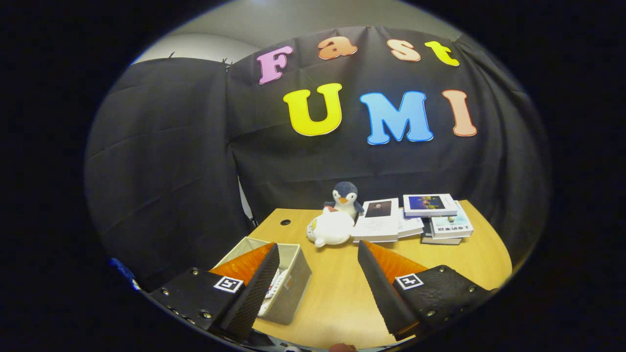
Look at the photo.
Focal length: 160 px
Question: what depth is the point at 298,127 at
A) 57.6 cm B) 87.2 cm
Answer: B

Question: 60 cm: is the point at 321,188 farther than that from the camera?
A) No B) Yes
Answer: B

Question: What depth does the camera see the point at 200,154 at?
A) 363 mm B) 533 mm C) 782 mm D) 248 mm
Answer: C

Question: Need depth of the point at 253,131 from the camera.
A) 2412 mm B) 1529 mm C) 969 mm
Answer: C

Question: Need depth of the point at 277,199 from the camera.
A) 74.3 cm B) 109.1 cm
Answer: B

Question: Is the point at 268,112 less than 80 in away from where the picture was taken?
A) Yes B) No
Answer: A

